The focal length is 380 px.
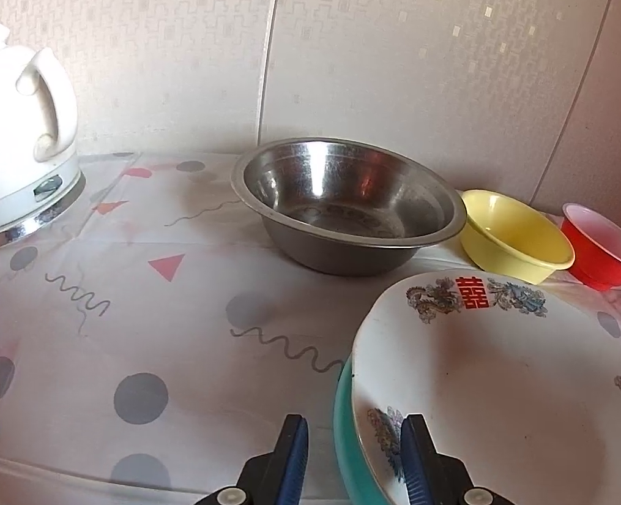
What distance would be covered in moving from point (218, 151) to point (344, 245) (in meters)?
0.261

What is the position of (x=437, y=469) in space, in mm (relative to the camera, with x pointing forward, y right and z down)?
(79, 32, 54)

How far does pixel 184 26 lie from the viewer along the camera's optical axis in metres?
0.323

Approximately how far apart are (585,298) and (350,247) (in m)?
0.249

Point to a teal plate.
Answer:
[355,481]

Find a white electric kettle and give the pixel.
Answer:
[9,144]

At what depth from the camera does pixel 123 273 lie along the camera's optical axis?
0.774 ft

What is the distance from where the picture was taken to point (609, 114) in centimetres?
38.8

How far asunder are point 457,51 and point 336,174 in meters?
0.216

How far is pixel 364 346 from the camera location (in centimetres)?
14.4

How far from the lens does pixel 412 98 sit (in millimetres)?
394

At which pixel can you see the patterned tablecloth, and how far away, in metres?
(110, 328), 0.197 metres

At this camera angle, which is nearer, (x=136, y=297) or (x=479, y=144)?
(x=136, y=297)

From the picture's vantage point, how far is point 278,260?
263mm

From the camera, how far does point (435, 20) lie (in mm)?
336

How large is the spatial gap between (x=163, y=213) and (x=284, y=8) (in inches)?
9.30

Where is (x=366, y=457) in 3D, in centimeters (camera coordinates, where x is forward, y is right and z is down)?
(10.2, 1.7, 6.3)

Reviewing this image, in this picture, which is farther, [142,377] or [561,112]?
[561,112]

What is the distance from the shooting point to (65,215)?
29.1 cm

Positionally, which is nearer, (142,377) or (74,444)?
(74,444)
